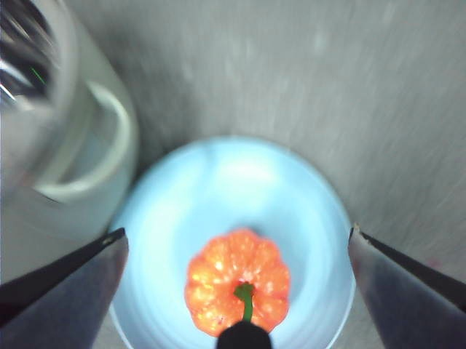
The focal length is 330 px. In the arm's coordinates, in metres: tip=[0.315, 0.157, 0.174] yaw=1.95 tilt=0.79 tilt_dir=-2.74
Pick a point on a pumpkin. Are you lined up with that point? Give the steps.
Pumpkin: at (238, 275)
Spot straight below the gripper: (239, 271)
Gap right in the picture ≈ -0.001 m
Gap up in the picture ≈ -0.003 m
Picture right, in the arm's axes = (cos(yaw), sin(yaw)) = (cos(1.95), sin(1.95)) = (-0.370, 0.929)
Picture up, in the arm's axes = (-sin(yaw), cos(yaw)) = (-0.929, -0.370)
Move = gap right * picture right + gap up * picture up = -0.001 * (-0.370, 0.929) + (-0.003) * (-0.929, -0.370) = (0.003, 0.000) m
Goal = tip + move = (0.315, 0.157) + (0.003, 0.000) = (0.318, 0.157) m
Length of the move = sqrt(0.003^2 + 0.000^2) = 0.003 m
Lined up (within 0.02 m)? 0.003 < 0.02, so yes
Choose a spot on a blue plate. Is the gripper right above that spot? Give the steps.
Blue plate: at (217, 185)
Spot straight below the gripper: (239, 271)
Gap right in the picture ≈ -0.022 m
Gap up in the picture ≈ 0.084 m
Picture right, in the arm's axes = (cos(yaw), sin(yaw)) = (cos(1.95), sin(1.95)) = (-0.370, 0.929)
Picture up, in the arm's axes = (-sin(yaw), cos(yaw)) = (-0.929, -0.370)
Move = gap right * picture right + gap up * picture up = -0.022 * (-0.370, 0.929) + 0.084 * (-0.929, -0.370) = (-0.070, -0.052) m
Goal = tip + move = (0.315, 0.157) + (-0.070, -0.052) = (0.245, 0.105) m
Length of the move = sqrt((-0.070)^2 + (-0.052)^2) = 0.087 m
Lined up (within 0.02 m)? 0.087 >= 0.02, so no
